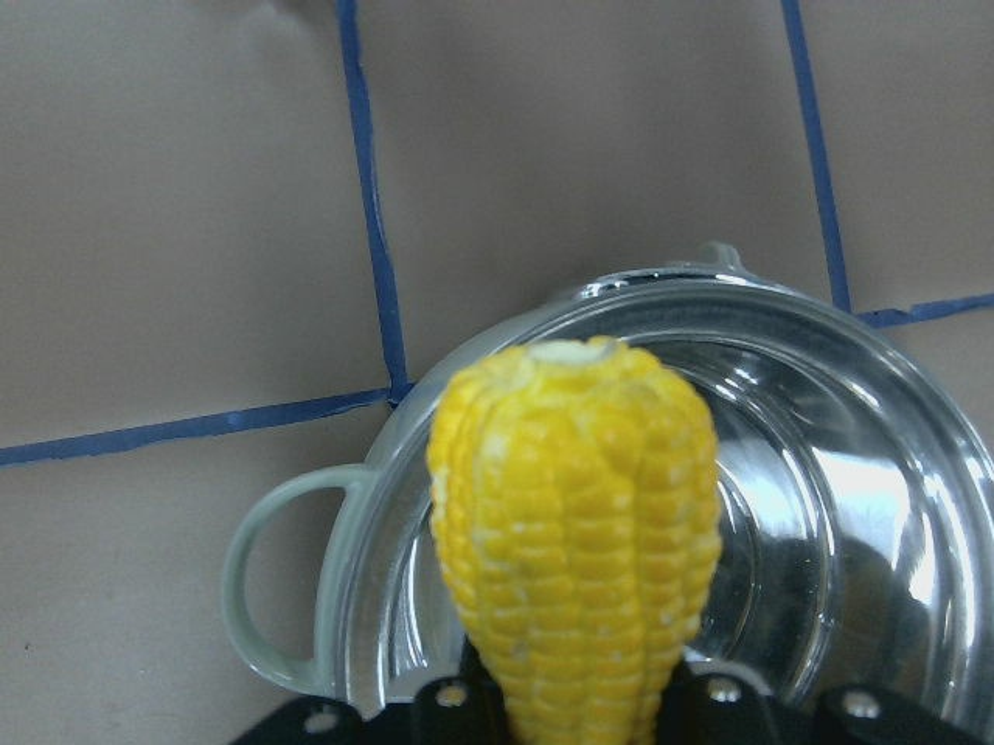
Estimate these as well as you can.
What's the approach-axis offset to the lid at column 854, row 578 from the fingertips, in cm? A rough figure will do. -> The approach-axis offset between the TCP and the lid at column 854, row 578 is 15 centimeters.
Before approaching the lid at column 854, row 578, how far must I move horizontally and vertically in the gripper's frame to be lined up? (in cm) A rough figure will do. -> Aligning the claw with the lid at column 854, row 578 in gripper coordinates takes 14 centimeters to the right and 5 centimeters down.
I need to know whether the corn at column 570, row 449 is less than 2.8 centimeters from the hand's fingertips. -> No.
